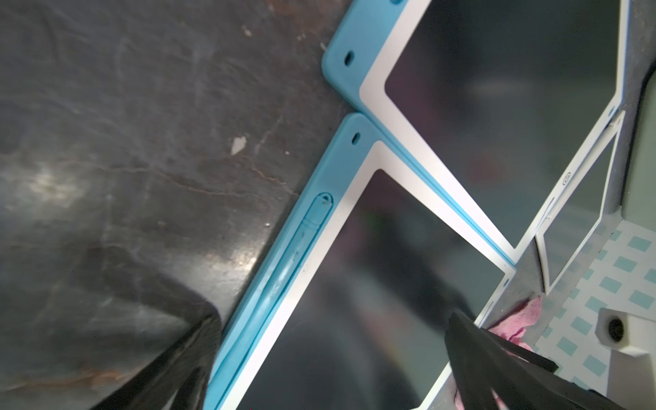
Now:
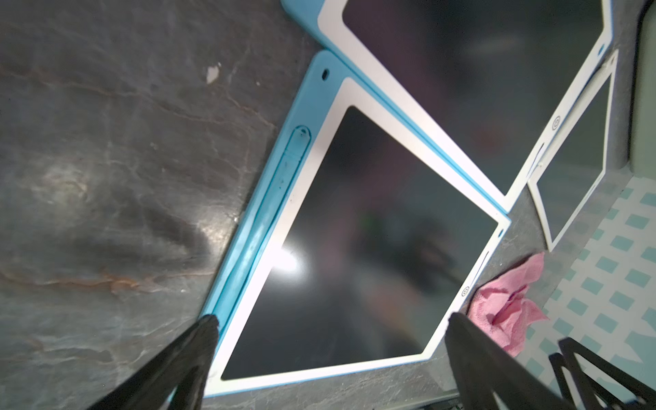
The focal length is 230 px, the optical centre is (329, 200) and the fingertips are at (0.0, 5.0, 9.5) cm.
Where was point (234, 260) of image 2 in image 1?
[236, 337]
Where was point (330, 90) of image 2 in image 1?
[359, 154]
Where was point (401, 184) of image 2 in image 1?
[419, 243]
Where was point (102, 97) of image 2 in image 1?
[105, 175]
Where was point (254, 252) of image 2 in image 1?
[258, 326]
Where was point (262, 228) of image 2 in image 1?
[269, 301]
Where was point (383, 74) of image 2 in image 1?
[413, 137]
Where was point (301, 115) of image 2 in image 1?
[325, 181]
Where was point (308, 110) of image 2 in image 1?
[332, 176]
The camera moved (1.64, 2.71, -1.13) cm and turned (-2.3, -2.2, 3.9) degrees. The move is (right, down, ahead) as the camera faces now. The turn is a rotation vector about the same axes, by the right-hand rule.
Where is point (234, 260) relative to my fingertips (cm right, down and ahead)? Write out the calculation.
Match in image 1: (236, 337)
Lens distortion: small
Without the rotation = (236, 337) rotated by (2.3, 2.2, -3.9) degrees = (257, 328)
Shift in y = 328 − 260 = 68 px
Pixels from centre = 328 − 200 = 128 px
Depth = (focal length × move down − pixels from centre × move ahead) ÷ shift = (230 × 2.71 − 128 × (-1.13)) ÷ 68 = (623.3 − (-144.64)) ÷ 68 = 767.94 ÷ 68 = 11.3 cm
Right of the camera ≈ -4.7 cm
Down from the camera ≈ 2.8 cm
From the fingertips = (right, down, depth) − fingertips = (-4.7, 2.8, 11.3) − (0.0, 5.0, 9.5) = (-4.7, -2.2, 1.8) cm
Is that point where the fingertips would close? no
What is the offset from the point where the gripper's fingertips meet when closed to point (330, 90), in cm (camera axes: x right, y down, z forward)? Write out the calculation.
Match in image 1: (359, 154)
Lens distortion: small, but non-square pixels can throw off triangulation
Depth by eye ≈ 11.2 cm
Right of the camera ≈ 0.0 cm
Down from the camera ≈ -5.0 cm
From the fingertips = (right, down, depth) − fingertips = (0.0, -5.0, 11.2) − (0.0, 5.0, 9.5) = (0.0, -10.0, 1.7) cm
Is that point where the fingertips would close? no
